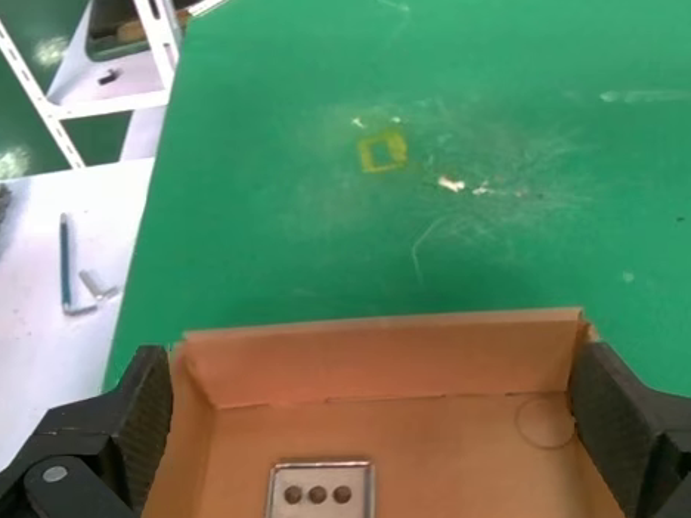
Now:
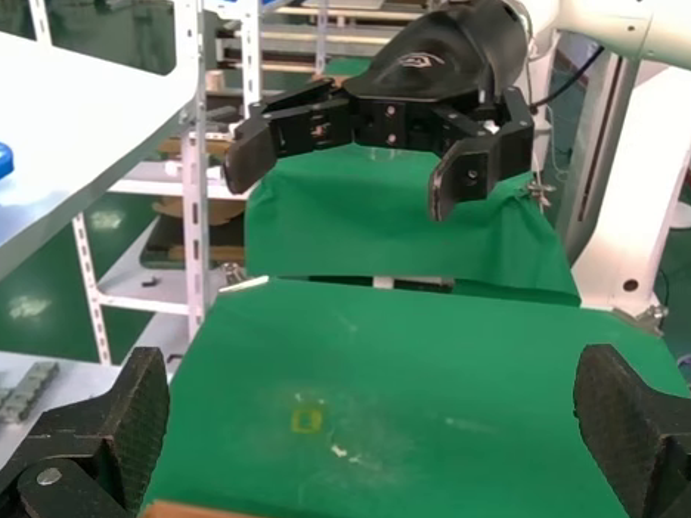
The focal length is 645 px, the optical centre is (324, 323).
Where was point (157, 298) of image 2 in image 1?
[125, 92]
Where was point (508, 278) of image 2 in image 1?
out of view
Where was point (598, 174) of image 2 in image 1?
out of view
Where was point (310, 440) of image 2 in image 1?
[400, 178]
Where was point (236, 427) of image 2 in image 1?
[279, 189]
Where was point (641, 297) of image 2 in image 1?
out of view
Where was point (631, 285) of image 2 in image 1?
out of view
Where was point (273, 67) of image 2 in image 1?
out of view
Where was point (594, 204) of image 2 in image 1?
out of view
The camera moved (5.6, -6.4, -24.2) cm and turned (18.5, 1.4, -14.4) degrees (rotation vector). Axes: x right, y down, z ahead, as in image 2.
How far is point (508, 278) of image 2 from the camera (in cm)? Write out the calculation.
Same point in image 1: out of view, so can't triangulate
Depth by eye ≈ 130.8 cm
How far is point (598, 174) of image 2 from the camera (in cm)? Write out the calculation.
Same point in image 1: out of view, so can't triangulate
Depth by eye ≈ 173.6 cm
